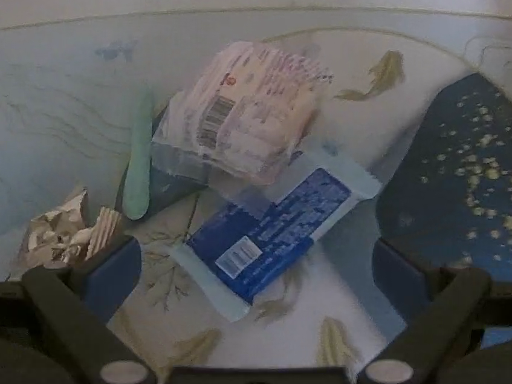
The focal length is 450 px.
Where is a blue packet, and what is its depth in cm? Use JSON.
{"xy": [239, 250], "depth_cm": 20.4}
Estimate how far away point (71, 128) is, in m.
0.288
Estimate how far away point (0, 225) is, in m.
0.253
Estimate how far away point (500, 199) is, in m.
0.208
